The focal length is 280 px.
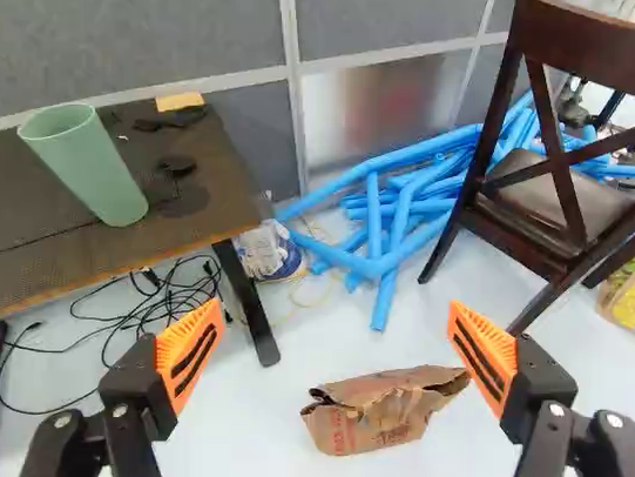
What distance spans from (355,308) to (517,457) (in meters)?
0.651

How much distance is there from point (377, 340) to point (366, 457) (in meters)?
0.347

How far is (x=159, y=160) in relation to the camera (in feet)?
2.001

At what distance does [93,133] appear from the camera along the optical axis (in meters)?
0.381

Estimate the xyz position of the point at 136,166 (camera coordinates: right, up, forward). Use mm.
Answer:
(-367, 146, 599)

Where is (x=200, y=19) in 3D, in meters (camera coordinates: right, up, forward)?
(-0.306, 0.573, 0.768)

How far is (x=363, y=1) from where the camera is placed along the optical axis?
900mm

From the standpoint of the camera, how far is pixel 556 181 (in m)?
0.554

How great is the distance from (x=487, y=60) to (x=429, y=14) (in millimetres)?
484

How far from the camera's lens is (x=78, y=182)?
0.404 m

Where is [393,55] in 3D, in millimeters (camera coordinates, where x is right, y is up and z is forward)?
(290, 688, 1062)

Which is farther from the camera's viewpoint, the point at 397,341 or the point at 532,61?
the point at 397,341

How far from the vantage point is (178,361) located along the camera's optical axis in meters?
0.130

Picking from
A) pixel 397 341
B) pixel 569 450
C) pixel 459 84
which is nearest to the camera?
pixel 569 450

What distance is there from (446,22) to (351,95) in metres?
0.458

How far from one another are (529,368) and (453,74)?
1.489m

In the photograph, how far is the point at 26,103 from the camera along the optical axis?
2.384ft

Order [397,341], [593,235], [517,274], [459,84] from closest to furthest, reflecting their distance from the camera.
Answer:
1. [593,235]
2. [397,341]
3. [517,274]
4. [459,84]

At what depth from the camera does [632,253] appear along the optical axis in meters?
0.905

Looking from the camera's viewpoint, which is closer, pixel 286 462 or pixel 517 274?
pixel 286 462

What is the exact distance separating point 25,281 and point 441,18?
4.628 ft

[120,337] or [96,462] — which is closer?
[96,462]

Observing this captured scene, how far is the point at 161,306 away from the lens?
111.4cm
